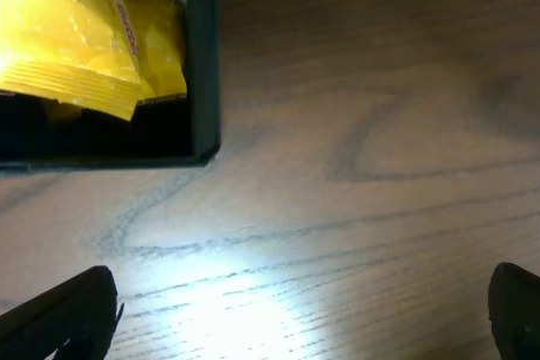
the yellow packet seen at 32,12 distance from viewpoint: 11 cm
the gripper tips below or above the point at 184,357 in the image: above
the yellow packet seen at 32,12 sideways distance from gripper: left: 8 cm
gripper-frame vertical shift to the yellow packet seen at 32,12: up: 6 cm
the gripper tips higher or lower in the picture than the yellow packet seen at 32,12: lower
